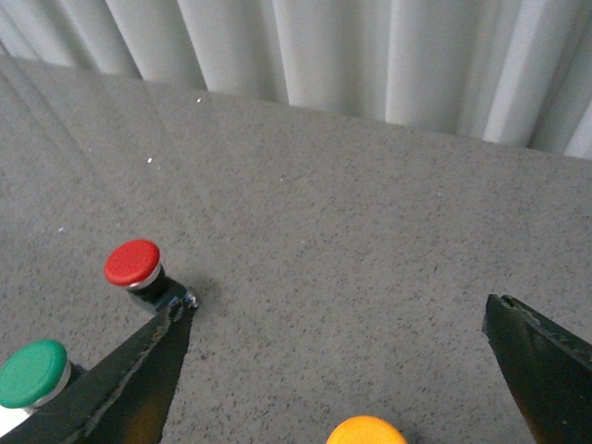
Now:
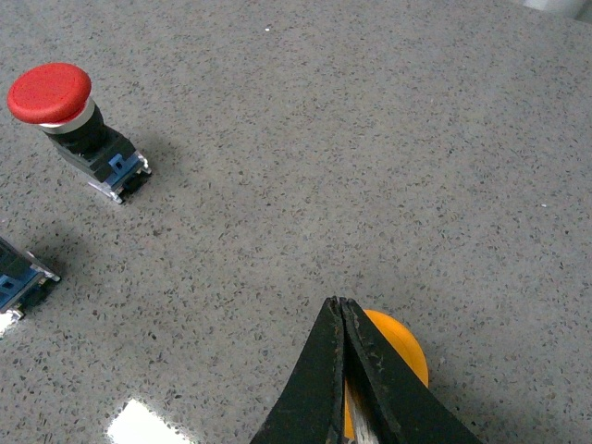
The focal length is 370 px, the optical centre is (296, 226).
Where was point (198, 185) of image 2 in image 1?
[235, 314]
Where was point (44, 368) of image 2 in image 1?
out of view
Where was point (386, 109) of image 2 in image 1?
[380, 237]
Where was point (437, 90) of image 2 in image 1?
[420, 216]
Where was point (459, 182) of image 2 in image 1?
[445, 294]
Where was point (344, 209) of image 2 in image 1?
[353, 325]
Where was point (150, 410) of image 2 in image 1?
out of view
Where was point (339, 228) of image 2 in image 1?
[350, 343]
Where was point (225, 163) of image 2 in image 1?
[255, 293]
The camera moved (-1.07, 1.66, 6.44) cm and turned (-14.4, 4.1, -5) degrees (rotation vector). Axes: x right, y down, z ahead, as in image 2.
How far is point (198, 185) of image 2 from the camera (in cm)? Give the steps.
In image 1: (235, 314)
Lens distortion: small
Corrected for the turn = (235, 314) rotated by (14.4, -4.1, 5) degrees = (206, 213)
Shift in y = 213 - 185 = 28 px
Pixels from centre = 213 - 226 = -13 px
Depth = (focal length · move down - pixels from centre · move ahead) / shift = (370 · 1.66 - (-13) · 6.44) / 28 = (614.2 - (-83.72)) / 28 = 697.92 / 28 = 24.9 cm
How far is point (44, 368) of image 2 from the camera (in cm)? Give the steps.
In image 1: out of view, so can't triangulate
Depth ≈ 18.7 cm
